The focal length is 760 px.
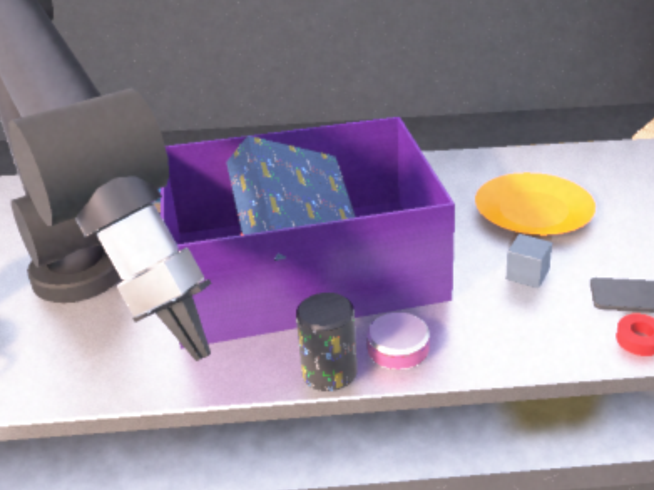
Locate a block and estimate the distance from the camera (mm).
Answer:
(529, 261), 1140 mm

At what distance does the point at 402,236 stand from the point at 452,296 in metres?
0.145

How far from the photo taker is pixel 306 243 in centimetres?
104.4

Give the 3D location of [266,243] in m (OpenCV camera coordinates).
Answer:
(-0.080, -0.003, 1.032)

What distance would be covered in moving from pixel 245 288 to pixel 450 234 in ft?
0.974

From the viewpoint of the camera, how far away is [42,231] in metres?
1.137

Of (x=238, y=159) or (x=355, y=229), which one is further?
(x=238, y=159)

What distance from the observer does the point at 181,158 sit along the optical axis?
126.5 cm

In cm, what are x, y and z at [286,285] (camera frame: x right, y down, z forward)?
(-5.5, 5.5, 107.6)

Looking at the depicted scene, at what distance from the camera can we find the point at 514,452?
6.840 feet

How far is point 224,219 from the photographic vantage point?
1345 mm

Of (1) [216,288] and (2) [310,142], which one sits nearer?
(1) [216,288]

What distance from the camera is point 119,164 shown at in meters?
0.751

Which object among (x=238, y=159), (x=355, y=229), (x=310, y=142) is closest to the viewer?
(x=355, y=229)

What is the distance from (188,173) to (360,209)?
1.012 ft

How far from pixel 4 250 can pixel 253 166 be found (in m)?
0.504

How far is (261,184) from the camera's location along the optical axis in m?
1.102

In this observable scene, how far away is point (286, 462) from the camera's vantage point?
2119mm

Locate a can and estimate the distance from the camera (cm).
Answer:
(327, 341), 96.3 cm
